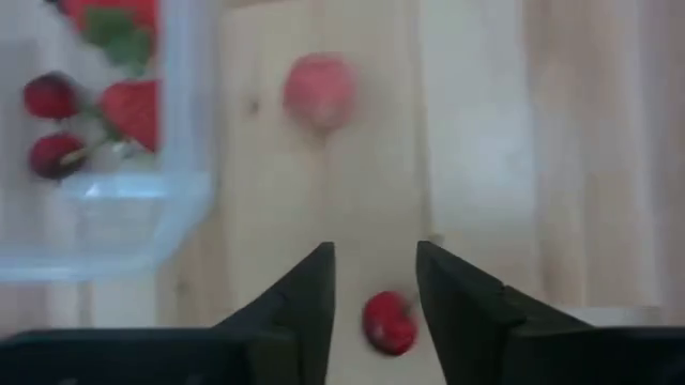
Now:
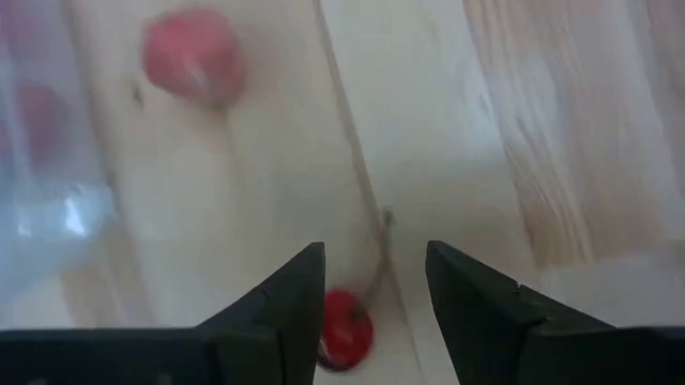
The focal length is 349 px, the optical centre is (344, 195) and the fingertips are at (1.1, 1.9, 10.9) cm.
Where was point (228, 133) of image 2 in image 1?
[325, 152]
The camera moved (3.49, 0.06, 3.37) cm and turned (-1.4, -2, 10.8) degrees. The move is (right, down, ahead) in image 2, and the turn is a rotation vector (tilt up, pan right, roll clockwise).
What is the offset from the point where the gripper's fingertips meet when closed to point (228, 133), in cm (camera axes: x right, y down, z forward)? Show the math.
Match in image 1: (325, 152)
Lens distortion: small
Without the rotation = (325, 152) rotated by (1.4, 2, -10.8) degrees = (329, 147)
Shift in x = 329 - 228 = 101 px
Pixels from centre = 329 - 344 = -15 px
Depth = (focal length * move right - pixels from centre * move ahead) / shift = (349 * 3.49 - (-15) * 3.37) / 101 = (1218.01 - (-50.55)) / 101 = 1268.56 / 101 = 12.6 cm
Right of the camera = (x - centre x) * depth / focal length = (228 - 344) * 12.6 / 349 = -4.2 cm
Down from the camera = (y - centre y) * depth / focal length = (133 - 195) * 12.6 / 349 = -2.2 cm
Offset = (right, down, depth) - fingertips = (-4.2, -2.2, 12.6) - (1.1, 1.9, 10.9) = (-5.3, -4.1, 1.7) cm
Between the fingers? no
